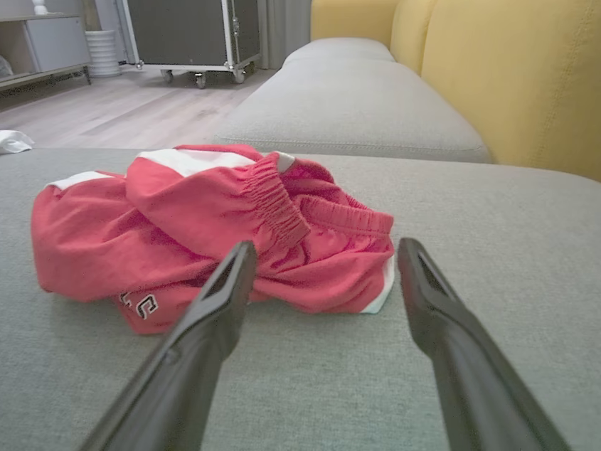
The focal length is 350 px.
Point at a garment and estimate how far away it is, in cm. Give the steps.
Location: (136, 231)
Edges: (34, 251), (392, 219)
Size in pixels = √((392 − 34)² + (251 − 219)²) = 359 px
Real size ≈ 21.4 cm
Depth = focal length × real size ÷ size in pixels = 350 × 21.4 ÷ 359 = 20.9 cm
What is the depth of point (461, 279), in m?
0.25
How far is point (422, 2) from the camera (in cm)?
156.3
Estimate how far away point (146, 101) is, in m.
2.27
